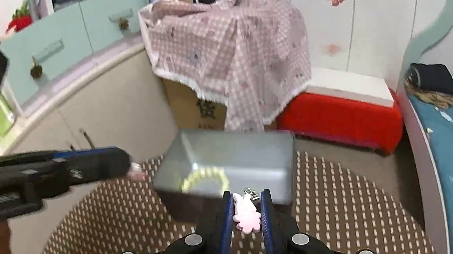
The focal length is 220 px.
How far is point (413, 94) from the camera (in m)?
0.927
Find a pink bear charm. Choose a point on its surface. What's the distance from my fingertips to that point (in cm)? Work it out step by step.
Where the fingertips would meet: at (246, 207), depth: about 12.9 cm
Pink bear charm: at (247, 218), depth: about 11.7 cm
Ahead = object depth - fingertip depth = 11.7 - 12.9 = -1.2 cm
Right of the fingertips: about 0.0 cm
Down from the fingertips: about 0.3 cm
Distance = sqrt(ahead^2 + right^2 + down^2) = sqrt((-1.2)^2 + 0.0^2 + 0.3^2) = 1.2 cm
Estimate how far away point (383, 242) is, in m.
0.192
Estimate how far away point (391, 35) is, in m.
0.966
